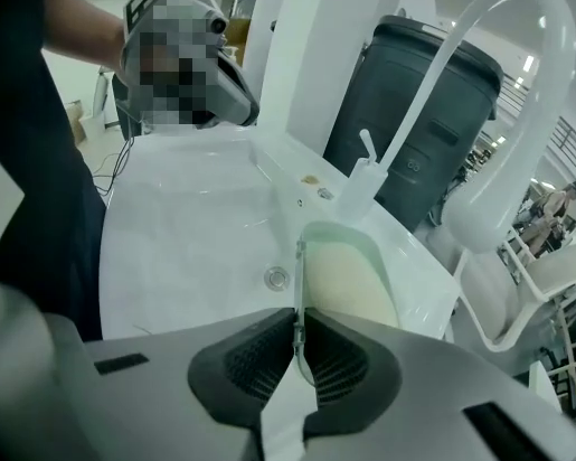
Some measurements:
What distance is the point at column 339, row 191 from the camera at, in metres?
It's 0.367 metres away.
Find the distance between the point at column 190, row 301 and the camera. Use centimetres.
29.5 centimetres or so.
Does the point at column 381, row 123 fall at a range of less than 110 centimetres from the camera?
Yes
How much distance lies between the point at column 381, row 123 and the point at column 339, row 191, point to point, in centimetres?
Estimated: 43.0 centimetres.
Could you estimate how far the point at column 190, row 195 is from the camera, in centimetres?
33.5 centimetres, roughly.
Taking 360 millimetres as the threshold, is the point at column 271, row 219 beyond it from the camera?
Yes
